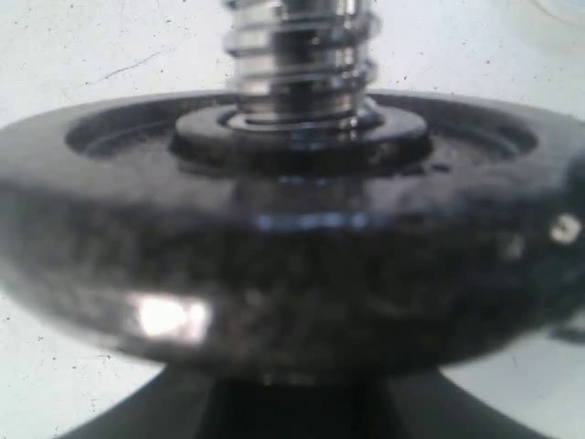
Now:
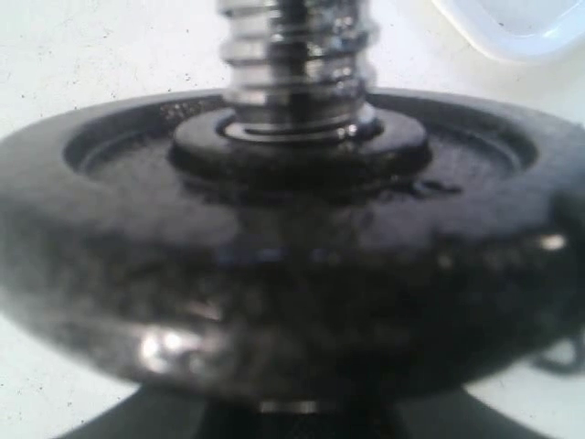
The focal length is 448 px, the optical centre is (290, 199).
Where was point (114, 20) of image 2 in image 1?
out of view
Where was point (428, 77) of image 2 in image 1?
[481, 24]
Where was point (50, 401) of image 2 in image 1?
[18, 333]
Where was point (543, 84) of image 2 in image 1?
out of view
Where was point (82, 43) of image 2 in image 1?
out of view
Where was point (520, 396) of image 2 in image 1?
[532, 376]
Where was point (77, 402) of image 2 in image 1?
[49, 337]
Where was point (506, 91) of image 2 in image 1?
[563, 52]
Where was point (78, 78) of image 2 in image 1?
out of view
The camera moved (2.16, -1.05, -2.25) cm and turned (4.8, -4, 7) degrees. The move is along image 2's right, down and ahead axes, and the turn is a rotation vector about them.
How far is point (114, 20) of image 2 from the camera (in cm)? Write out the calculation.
In image 1: out of view, so can't triangulate
Depth ~ 25.3 cm
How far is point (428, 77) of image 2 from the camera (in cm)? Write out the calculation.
In image 1: (481, 24)
Lens distortion: small
Without the rotation = (481, 24) rotated by (-4.8, 4, -7) degrees = (492, 38)
Parallax in x = 492 - 428 = 64 px
Pixels from centre = 492 - 290 = 202 px
Depth = (focal length * move right - pixels from centre * move ahead) / parallax = (448 * 2.16 - 202 * (-2.25)) / 64 = (967.68 - (-454.5)) / 64 = 1422.18 / 64 = 22.2 cm
